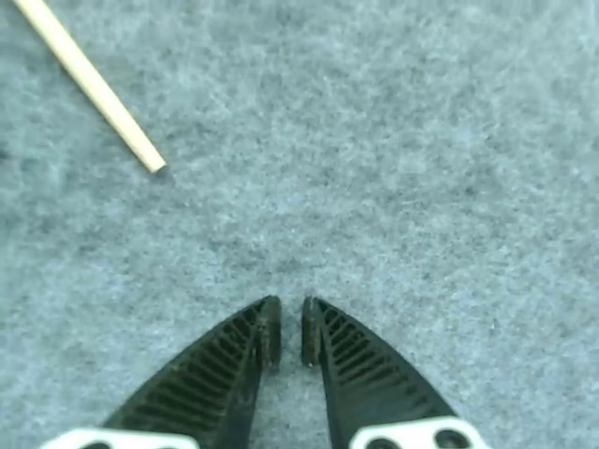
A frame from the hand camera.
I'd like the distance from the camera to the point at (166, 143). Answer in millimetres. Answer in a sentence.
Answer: The depth is 111 millimetres.
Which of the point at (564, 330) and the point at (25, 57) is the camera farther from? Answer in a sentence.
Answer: I'd go with the point at (564, 330).
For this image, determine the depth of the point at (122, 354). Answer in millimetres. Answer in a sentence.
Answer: It's about 115 millimetres away.
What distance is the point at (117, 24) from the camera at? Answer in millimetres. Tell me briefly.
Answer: Close to 106 millimetres.
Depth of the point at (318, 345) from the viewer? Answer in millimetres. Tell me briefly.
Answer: Roughly 109 millimetres from the viewpoint.
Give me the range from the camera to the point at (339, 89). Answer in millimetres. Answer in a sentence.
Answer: The depth is 115 millimetres.
